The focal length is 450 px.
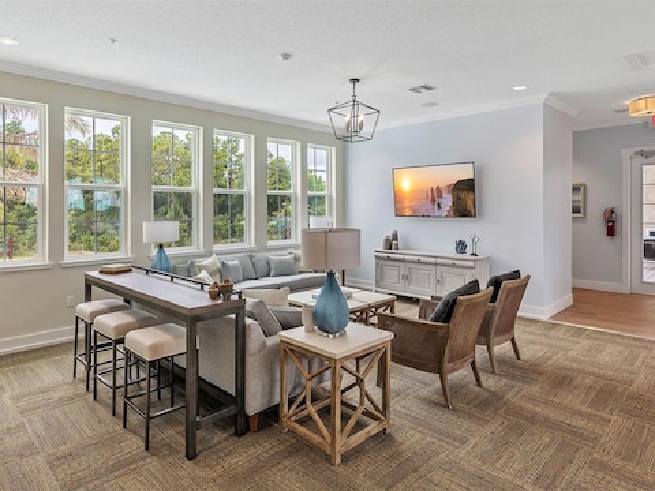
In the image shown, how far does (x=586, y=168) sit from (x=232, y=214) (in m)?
5.94

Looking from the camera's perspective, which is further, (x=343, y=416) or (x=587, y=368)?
(x=587, y=368)

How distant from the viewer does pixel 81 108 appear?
4.81 m

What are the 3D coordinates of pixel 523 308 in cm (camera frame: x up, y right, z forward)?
(-83, 257, 584)

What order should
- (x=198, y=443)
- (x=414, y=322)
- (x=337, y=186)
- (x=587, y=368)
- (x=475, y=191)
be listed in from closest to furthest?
1. (x=198, y=443)
2. (x=414, y=322)
3. (x=587, y=368)
4. (x=475, y=191)
5. (x=337, y=186)

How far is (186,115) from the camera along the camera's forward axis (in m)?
5.68

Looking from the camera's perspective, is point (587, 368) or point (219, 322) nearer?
point (219, 322)

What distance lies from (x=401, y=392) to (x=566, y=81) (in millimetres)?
3807

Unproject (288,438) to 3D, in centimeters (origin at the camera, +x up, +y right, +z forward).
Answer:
(-119, -24, 275)

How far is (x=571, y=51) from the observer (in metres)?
3.92

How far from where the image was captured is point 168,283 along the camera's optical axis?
3.44 metres

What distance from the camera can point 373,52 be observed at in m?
3.94

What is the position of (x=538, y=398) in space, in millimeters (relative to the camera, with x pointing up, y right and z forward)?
(-1145, 1573, 3321)

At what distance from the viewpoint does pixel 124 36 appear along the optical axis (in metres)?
3.63

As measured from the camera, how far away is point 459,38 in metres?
3.64

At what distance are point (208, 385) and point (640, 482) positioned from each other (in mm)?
2597

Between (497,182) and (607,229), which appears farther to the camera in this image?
(607,229)

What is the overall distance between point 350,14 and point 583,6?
1.61 m

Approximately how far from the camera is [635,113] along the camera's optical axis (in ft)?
18.0

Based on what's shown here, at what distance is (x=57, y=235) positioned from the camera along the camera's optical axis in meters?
4.67

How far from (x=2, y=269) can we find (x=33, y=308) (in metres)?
0.49

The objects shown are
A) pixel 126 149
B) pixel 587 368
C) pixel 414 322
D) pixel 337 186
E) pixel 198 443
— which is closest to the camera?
pixel 198 443

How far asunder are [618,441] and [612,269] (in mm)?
5578
